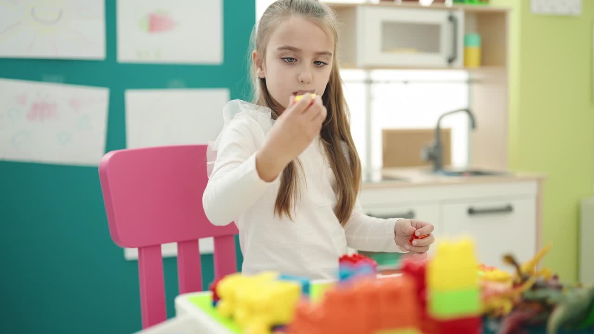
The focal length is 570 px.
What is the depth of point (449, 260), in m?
0.478
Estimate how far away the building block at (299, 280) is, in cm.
60.6
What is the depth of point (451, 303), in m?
0.481
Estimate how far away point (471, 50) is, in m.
2.953
